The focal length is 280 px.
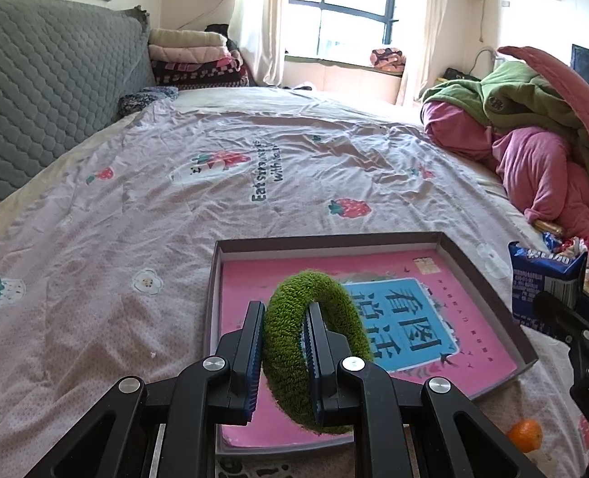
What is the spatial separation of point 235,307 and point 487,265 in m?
0.361

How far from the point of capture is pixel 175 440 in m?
0.044

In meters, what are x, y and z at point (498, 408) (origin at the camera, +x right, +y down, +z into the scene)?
(0.195, 0.160, 0.175)

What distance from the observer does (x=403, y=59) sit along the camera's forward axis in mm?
2418

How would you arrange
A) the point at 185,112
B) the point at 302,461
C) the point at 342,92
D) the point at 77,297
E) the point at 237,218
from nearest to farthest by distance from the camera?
the point at 302,461
the point at 77,297
the point at 237,218
the point at 185,112
the point at 342,92

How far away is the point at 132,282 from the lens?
0.259 m

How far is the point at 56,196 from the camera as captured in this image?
374 millimetres

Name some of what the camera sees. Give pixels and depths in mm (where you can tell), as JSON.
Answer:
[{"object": "pink book", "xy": [463, 334], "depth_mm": 248}, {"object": "fuzzy green fabric ring", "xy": [282, 350]}, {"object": "shallow grey cardboard tray", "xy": [420, 304], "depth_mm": 285}]

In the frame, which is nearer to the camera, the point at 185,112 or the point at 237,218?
the point at 237,218

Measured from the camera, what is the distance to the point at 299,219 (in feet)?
1.333

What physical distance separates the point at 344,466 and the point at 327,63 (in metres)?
3.014

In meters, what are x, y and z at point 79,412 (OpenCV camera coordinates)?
(-0.179, 0.147, 0.148)

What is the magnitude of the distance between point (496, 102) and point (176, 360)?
1.027 m

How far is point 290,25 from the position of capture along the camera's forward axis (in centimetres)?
261.6

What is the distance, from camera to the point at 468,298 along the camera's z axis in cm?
29.0

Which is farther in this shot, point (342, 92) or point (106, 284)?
point (342, 92)

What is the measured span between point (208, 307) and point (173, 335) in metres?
0.047

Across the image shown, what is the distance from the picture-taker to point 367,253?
351 millimetres
